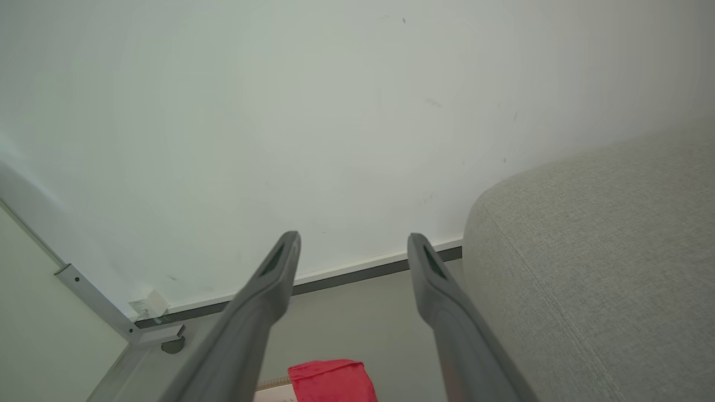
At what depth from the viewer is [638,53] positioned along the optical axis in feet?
1.604

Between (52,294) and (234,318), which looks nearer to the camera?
(234,318)

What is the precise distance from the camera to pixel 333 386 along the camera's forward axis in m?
0.429

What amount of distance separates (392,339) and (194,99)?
71.2 cm

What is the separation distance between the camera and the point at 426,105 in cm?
57.3

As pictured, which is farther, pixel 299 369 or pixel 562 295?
pixel 299 369

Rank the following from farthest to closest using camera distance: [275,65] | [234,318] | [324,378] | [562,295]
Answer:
[275,65] > [324,378] > [562,295] > [234,318]

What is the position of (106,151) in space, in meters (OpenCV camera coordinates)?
(-0.635, -0.185, 0.668)

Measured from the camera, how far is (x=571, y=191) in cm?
31.5

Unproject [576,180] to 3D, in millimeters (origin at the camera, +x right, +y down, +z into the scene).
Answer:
(271, -53, 326)

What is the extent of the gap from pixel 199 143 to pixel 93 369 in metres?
0.702

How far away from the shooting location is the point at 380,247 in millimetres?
777

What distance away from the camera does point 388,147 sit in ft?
2.053

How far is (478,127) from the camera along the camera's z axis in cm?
58.9

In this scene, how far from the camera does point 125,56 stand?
552 millimetres

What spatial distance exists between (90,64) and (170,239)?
465mm

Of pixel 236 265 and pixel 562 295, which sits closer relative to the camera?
pixel 562 295

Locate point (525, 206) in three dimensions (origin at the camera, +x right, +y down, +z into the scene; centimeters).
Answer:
(21.5, -2.2, 34.2)

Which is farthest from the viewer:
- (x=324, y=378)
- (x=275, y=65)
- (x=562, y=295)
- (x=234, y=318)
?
(x=275, y=65)

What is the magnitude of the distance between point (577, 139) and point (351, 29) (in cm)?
54.3

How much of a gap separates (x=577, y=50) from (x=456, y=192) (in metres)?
0.360

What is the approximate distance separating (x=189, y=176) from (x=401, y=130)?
542 millimetres

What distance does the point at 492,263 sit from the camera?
34.3cm
